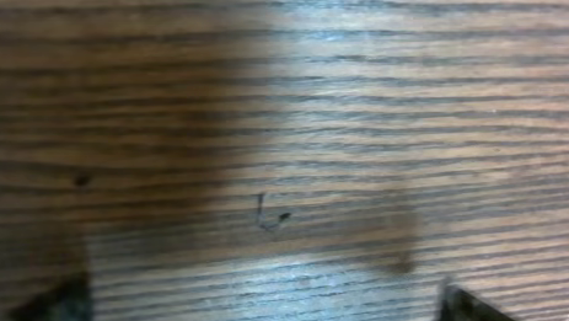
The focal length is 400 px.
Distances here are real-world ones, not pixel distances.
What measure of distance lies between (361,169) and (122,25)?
2.38 inches

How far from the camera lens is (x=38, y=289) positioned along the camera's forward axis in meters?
0.09

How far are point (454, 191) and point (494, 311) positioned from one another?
0.03 meters

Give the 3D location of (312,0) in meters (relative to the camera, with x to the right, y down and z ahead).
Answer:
(0.006, -0.033, 0.082)

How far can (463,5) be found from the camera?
0.289ft

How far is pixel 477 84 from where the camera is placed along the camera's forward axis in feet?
0.31

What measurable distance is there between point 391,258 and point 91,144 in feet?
0.25

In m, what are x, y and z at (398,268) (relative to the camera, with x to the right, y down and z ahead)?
(0.030, 0.028, 0.105)

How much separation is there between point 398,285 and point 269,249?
37 mm

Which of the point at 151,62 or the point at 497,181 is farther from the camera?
the point at 497,181

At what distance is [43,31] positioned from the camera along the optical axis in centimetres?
7.5

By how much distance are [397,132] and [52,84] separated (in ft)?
0.25

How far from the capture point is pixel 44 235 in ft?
0.28

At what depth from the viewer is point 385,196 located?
9.8cm

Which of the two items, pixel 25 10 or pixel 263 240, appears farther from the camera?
pixel 263 240

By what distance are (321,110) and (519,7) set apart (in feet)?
0.16

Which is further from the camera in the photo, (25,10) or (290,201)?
(290,201)

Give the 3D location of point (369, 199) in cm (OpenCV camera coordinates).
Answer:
(2.0, 1.0, 9.8)

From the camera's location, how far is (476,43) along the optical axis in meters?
0.09

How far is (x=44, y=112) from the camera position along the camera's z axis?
0.08 metres

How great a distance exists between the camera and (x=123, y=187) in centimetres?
8.6
